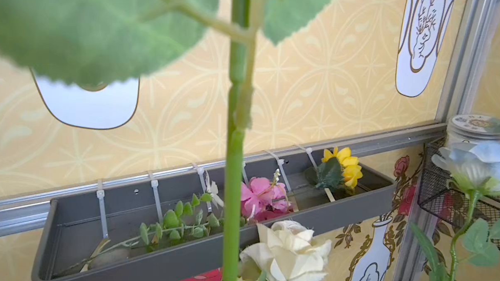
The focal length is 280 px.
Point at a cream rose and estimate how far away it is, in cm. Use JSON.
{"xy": [285, 254], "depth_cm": 23.8}
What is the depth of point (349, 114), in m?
0.496
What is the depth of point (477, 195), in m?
0.334
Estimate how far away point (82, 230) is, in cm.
31.0
